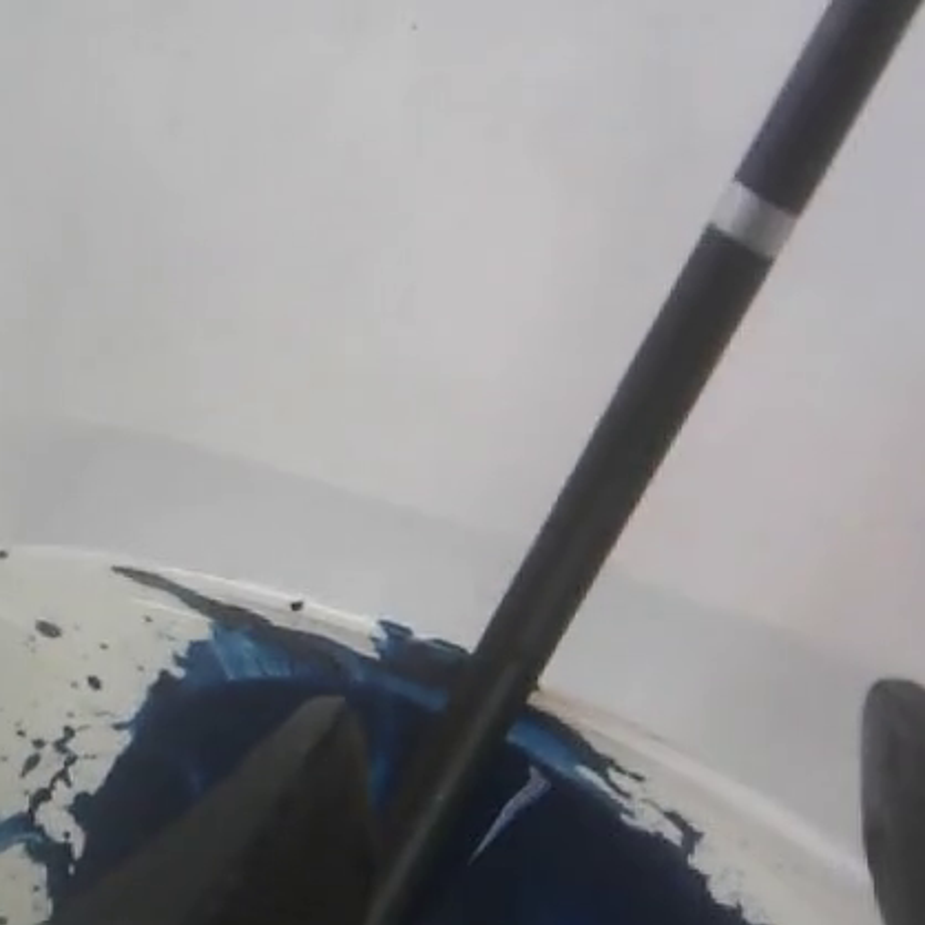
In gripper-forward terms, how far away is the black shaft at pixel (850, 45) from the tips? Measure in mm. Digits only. 69
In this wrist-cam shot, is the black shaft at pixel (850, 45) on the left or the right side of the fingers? right
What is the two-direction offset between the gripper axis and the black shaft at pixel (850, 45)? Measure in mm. right by 37; up by 78
